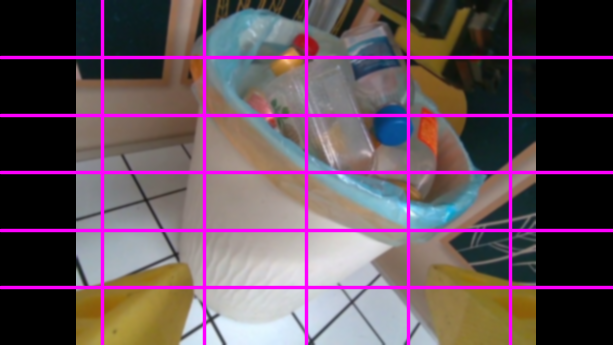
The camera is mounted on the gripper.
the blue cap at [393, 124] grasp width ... 3 cm
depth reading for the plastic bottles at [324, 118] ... 22 cm
